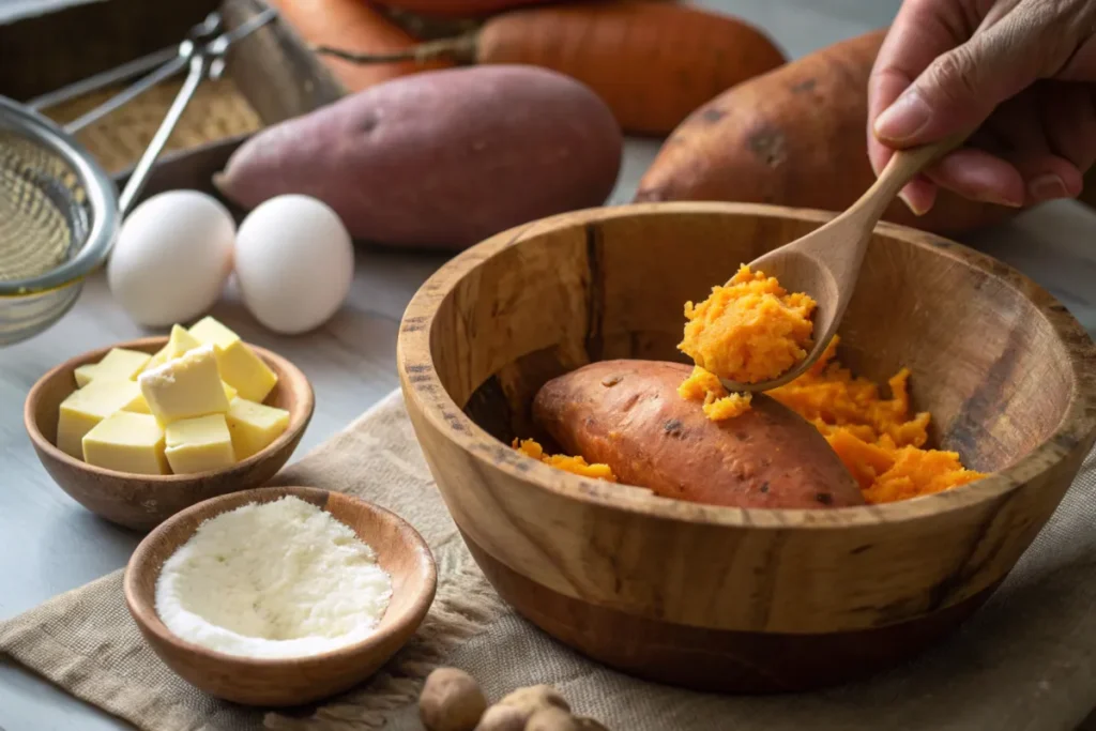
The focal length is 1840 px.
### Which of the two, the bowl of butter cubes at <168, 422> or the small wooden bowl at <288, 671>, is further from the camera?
The bowl of butter cubes

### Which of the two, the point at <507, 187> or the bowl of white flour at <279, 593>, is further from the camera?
The point at <507, 187>

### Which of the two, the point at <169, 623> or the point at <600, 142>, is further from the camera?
The point at <600, 142>

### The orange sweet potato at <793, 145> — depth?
Approximately 86.9 centimeters

